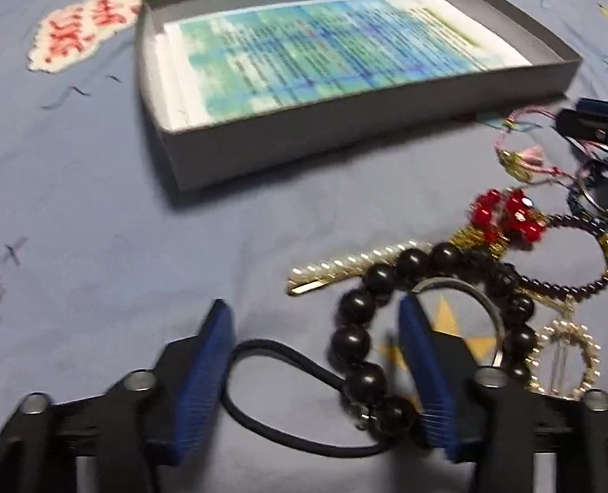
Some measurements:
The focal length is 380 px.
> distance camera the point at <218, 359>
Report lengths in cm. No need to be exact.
around 10 cm
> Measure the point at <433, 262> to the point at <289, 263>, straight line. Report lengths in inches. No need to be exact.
around 2 in
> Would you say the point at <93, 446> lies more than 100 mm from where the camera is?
no
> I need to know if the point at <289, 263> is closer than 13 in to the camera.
yes
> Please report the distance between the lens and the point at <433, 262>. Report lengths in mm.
around 147 mm
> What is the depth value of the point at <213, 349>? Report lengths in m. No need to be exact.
around 0.10 m
